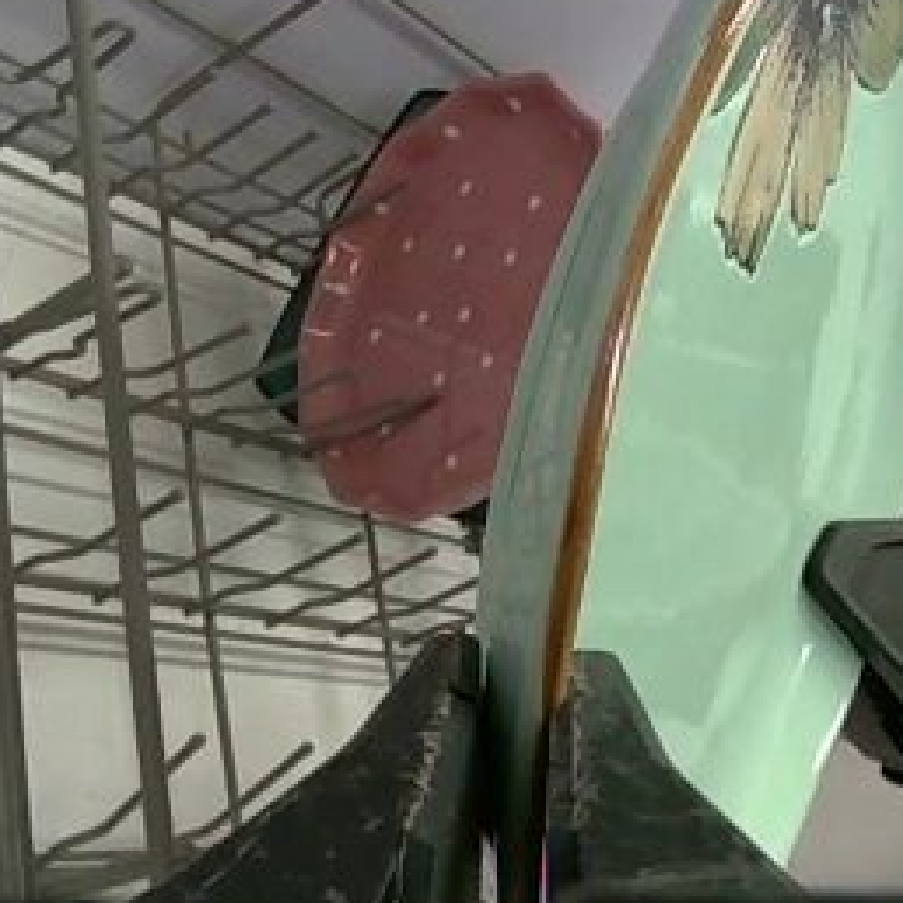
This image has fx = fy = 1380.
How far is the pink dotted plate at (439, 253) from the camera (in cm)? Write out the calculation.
Real size ≈ 19.1 cm
Opposite edges: (362, 509), (501, 80)
Size in pixels = √((501 − 362)² + (509 − 80)²) = 451 px
Distance from the camera = focal length × real size / size in pixels = 1380 × 19.1 / 451 = 58.4 cm
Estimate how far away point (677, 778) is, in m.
0.102
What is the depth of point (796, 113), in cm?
20.0
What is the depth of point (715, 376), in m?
0.209
